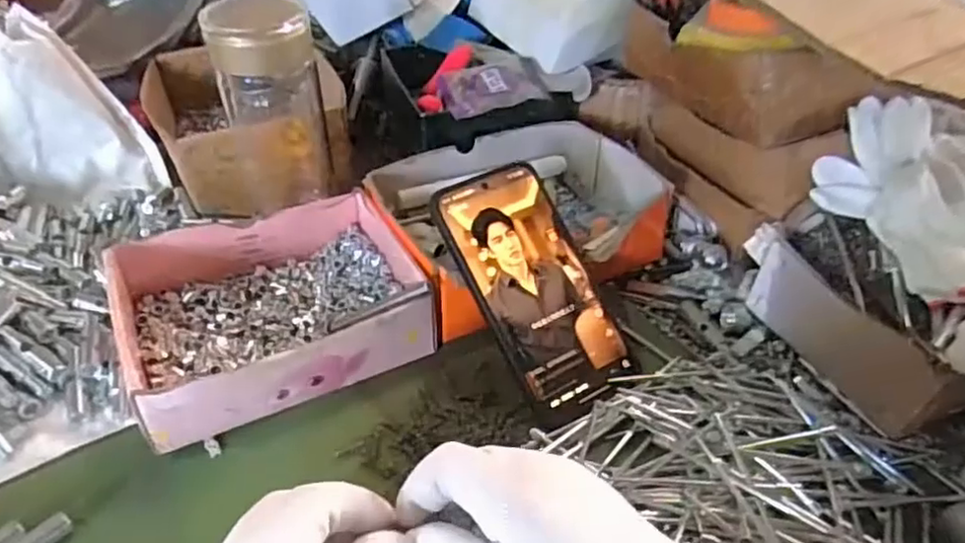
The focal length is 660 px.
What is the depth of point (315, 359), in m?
0.40
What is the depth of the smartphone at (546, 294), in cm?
41.2
